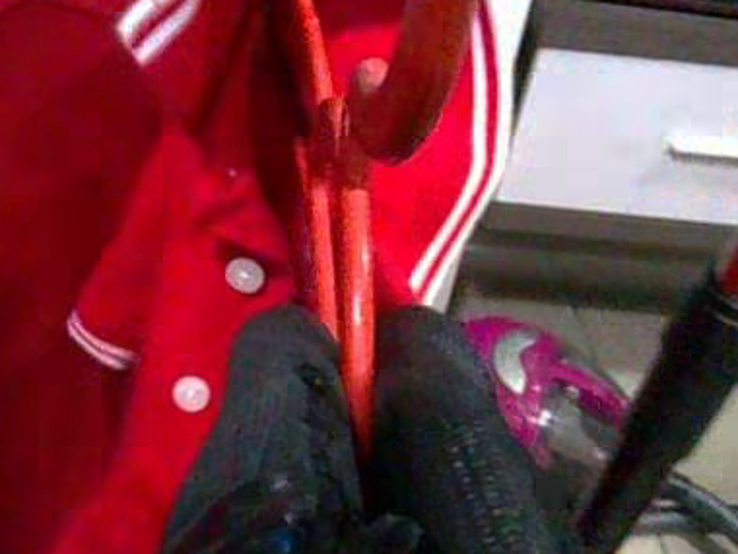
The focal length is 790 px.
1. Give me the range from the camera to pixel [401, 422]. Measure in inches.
Approx. 2.9 inches.
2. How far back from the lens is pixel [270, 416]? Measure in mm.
Approx. 67 millimetres.
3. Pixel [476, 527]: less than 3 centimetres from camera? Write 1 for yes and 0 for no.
0
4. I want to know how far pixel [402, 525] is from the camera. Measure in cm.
Approx. 6.3 centimetres.
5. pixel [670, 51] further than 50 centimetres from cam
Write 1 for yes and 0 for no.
1
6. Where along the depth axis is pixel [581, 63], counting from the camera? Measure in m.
Approx. 0.898 metres.
